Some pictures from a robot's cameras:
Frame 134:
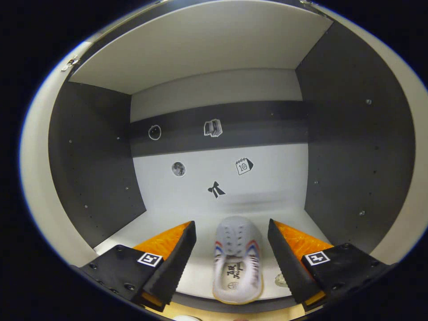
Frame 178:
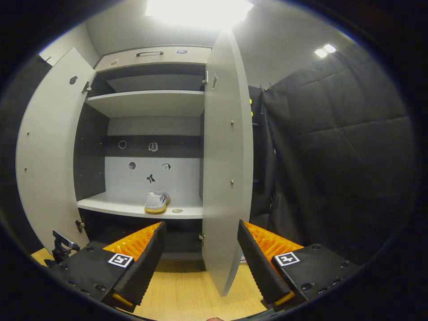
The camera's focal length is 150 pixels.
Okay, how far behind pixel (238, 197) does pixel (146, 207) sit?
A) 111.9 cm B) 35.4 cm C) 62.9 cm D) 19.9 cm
D) 19.9 cm
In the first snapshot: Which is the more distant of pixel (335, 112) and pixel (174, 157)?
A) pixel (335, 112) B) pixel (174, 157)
B) pixel (174, 157)
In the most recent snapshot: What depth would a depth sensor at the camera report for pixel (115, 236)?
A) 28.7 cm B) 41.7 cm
B) 41.7 cm
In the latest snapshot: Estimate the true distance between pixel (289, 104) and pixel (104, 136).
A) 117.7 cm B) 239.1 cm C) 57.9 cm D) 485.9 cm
A) 117.7 cm
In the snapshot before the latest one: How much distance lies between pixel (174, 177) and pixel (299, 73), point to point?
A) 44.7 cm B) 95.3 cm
A) 44.7 cm
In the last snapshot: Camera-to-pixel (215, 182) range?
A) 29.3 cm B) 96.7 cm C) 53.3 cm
A) 29.3 cm
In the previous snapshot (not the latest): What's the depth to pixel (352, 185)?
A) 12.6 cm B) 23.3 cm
A) 12.6 cm
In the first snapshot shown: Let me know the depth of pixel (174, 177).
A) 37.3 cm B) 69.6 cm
A) 37.3 cm
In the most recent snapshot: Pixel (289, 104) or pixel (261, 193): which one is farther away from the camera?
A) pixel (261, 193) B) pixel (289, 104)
A) pixel (261, 193)
